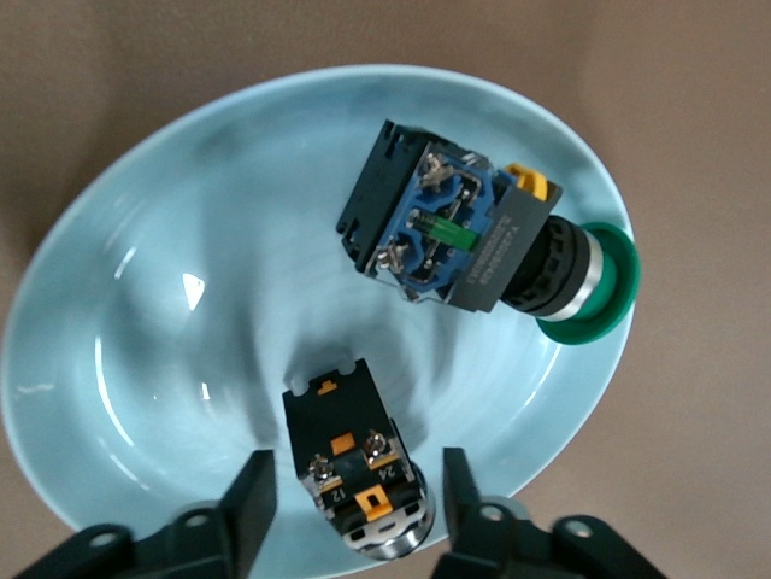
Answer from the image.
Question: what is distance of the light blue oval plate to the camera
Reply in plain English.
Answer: Estimated at 130 mm.

